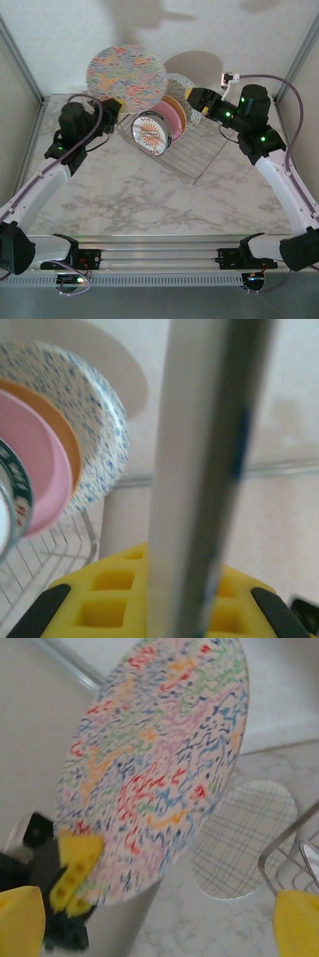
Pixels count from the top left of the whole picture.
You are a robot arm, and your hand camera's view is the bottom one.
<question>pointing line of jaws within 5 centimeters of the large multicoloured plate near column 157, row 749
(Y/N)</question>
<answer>Y</answer>
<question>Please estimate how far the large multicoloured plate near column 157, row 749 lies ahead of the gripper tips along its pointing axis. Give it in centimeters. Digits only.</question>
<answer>19.2</answer>
